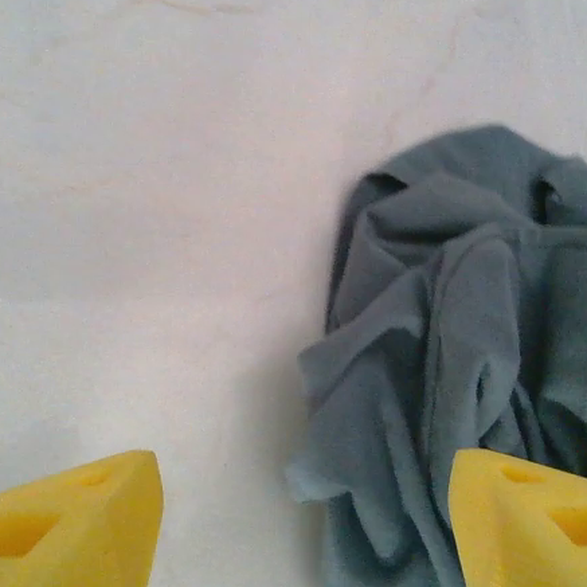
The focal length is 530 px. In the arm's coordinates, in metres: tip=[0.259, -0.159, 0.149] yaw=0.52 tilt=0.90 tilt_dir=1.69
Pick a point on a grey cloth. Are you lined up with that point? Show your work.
Grey cloth: pixel (474, 290)
Spot straight below the gripper: (155, 478)
Gap right in the image ≈ 0.099 m
Gap up in the image ≈ 0.067 m
Image right, in the arm's axes = (cos(yaw), sin(yaw)) = (cos(0.52), sin(0.52)) = (0.868, 0.497)
Image up, in the arm's axes = (-sin(yaw), cos(yaw)) = (-0.497, 0.868)
Move = gap right × image right + gap up × image up = 0.099 × (0.868, 0.497) + 0.067 × (-0.497, 0.868) = (0.053, 0.107) m
Goal = tip + move = (0.259, -0.159) + (0.053, 0.107) = (0.312, -0.052) m
Distance to move = √(0.053² + 0.107²) = 0.119 m
Lined up (within 0.02 m)? 0.119 ≥ 0.02, so no
